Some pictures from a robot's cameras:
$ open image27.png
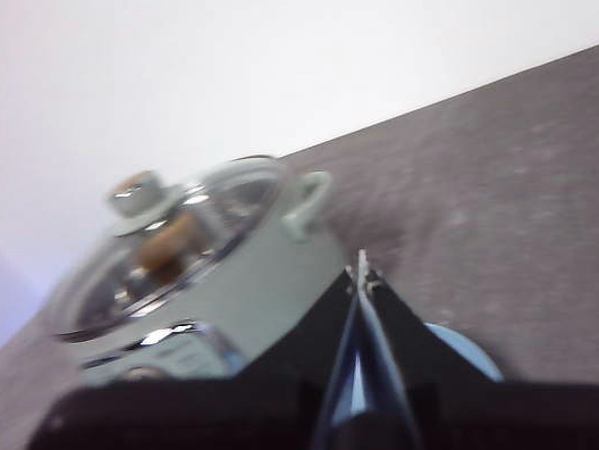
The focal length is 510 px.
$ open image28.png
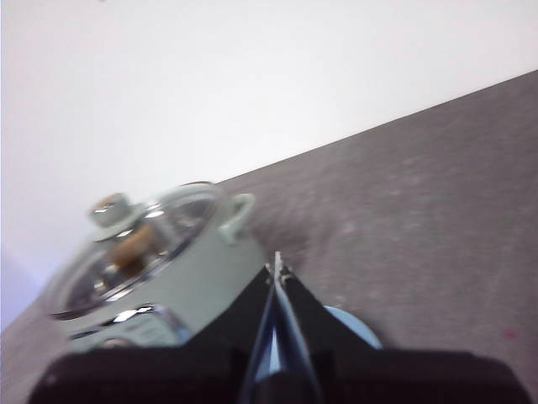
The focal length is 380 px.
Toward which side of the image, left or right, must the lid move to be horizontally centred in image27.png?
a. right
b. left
a.
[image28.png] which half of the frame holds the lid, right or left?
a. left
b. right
a.
